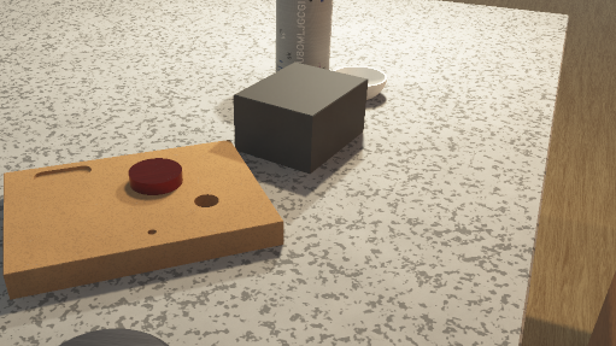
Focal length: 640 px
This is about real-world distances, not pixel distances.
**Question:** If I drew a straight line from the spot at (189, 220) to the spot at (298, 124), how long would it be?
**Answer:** 149 mm

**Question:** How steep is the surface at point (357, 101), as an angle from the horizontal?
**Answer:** 90°

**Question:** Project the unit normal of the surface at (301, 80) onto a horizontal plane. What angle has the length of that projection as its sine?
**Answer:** 0°

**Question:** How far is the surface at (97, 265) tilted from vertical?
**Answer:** 0°

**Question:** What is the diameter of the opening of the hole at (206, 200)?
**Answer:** 20 mm

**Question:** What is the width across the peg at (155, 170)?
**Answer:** 44 mm

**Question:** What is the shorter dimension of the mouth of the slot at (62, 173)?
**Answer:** 17 mm

